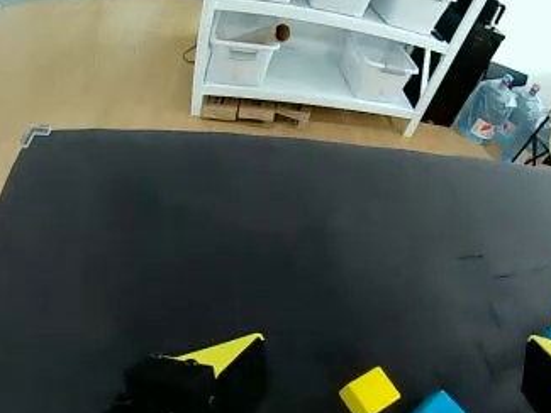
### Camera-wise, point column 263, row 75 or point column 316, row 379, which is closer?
point column 316, row 379

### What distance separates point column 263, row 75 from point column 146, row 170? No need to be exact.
~127 cm

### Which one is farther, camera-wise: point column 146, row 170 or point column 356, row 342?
I think point column 146, row 170.

